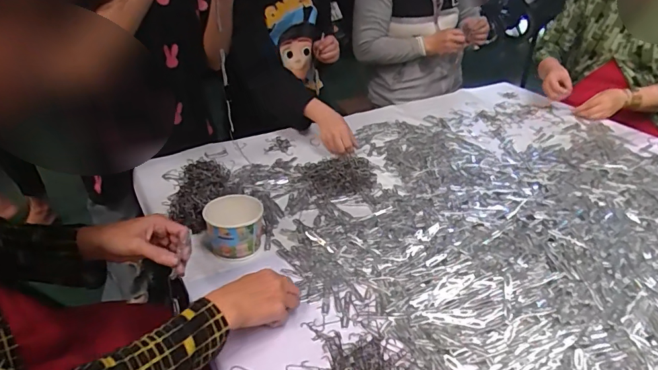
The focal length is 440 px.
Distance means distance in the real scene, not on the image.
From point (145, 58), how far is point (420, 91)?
93.0 centimetres

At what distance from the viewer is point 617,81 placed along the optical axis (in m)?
1.360

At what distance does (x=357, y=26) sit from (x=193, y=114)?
2.102 feet

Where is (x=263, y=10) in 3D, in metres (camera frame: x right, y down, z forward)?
(-0.158, -0.419, 1.065)

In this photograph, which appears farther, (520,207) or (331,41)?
(331,41)

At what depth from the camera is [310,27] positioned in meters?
1.202

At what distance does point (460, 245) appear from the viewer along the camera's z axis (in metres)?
0.676

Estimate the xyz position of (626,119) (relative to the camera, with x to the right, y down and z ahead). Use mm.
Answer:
(877, -194, 1308)

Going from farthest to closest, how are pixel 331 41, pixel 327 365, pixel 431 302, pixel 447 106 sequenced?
pixel 447 106 > pixel 331 41 > pixel 431 302 > pixel 327 365

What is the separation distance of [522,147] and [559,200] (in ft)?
1.198

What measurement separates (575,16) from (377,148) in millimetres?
861

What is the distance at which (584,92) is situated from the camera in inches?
55.02

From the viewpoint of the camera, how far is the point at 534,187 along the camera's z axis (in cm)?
89.0

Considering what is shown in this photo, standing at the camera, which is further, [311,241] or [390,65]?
[390,65]

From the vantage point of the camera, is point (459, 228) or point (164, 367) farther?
point (459, 228)

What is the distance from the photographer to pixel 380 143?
3.587ft

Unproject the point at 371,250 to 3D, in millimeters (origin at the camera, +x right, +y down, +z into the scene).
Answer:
(69, 106, 721)

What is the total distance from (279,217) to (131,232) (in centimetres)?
31.1

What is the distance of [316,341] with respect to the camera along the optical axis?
0.586 meters

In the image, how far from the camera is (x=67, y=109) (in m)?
0.817

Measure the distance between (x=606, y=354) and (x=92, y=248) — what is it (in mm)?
644

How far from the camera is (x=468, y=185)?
0.882 metres

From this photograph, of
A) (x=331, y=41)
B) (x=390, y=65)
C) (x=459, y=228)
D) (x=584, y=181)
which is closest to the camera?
(x=459, y=228)
